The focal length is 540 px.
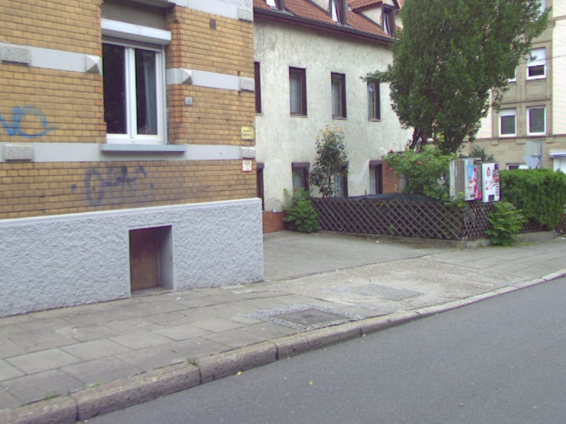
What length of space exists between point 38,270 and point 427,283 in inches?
243

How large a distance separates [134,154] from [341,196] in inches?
531

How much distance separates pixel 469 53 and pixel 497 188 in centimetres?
359

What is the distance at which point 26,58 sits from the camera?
579 cm

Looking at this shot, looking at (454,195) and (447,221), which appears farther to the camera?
(447,221)

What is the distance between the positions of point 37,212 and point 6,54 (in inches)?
69.8

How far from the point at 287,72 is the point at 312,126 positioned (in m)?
2.03

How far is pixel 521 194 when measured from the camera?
1683 centimetres

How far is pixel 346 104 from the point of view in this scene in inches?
794

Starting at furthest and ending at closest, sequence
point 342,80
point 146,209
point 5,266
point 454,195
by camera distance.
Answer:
point 342,80, point 454,195, point 146,209, point 5,266

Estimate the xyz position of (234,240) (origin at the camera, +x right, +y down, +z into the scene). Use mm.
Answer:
(-773, 428, 8539)

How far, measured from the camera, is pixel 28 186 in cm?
588

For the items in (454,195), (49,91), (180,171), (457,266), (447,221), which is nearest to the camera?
(49,91)

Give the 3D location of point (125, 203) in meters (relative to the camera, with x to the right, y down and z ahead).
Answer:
(-2.07, -0.10, 6.98)

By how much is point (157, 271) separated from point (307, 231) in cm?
969

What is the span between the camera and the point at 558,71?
111 feet

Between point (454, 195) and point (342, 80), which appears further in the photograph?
point (342, 80)

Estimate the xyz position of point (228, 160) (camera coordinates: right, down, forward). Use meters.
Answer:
(-0.86, -0.77, 8.49)

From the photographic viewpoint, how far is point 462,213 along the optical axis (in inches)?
584

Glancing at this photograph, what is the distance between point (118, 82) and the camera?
33.7ft

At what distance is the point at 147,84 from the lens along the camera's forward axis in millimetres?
7829

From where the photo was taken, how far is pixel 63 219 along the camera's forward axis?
619cm

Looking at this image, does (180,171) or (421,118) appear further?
(421,118)
